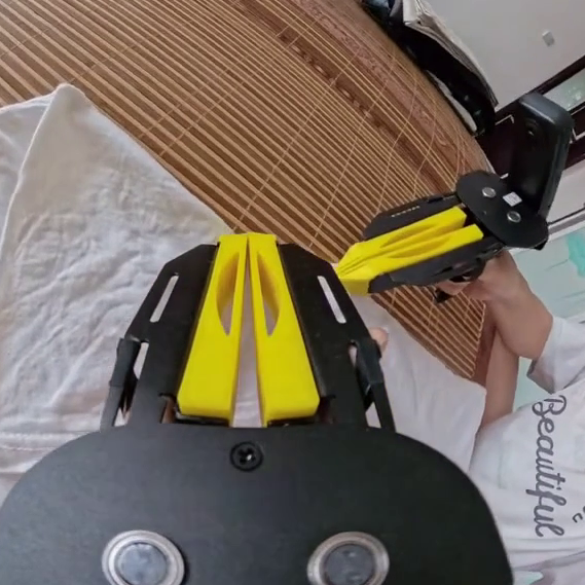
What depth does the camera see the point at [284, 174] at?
Approximately 243 mm.

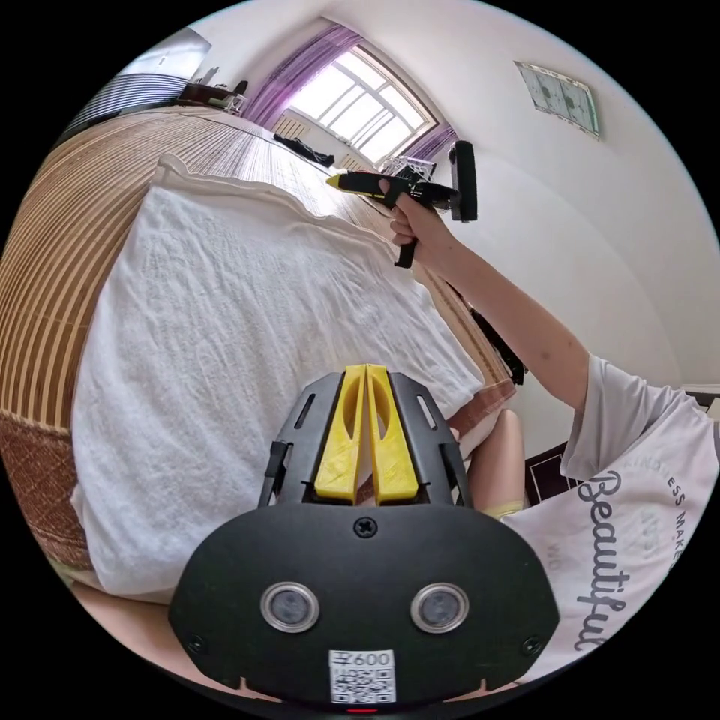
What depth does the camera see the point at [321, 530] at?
Approximately 45 mm.

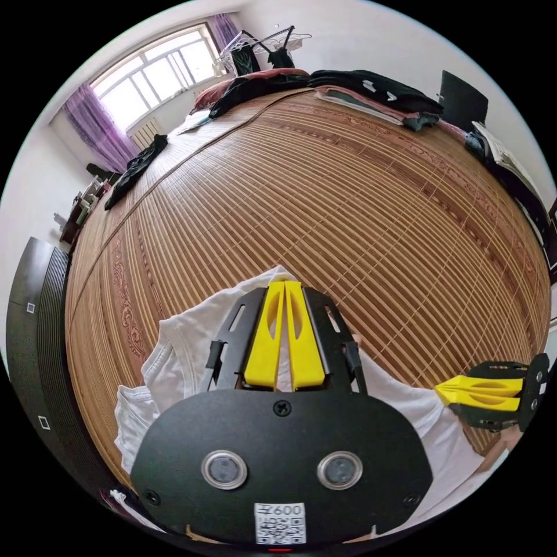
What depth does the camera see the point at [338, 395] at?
Approximately 49 mm.

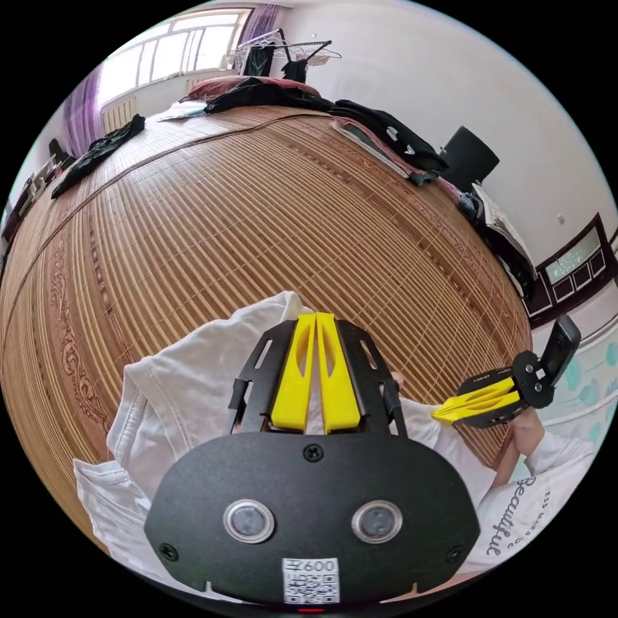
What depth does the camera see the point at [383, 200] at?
Approximately 336 mm.

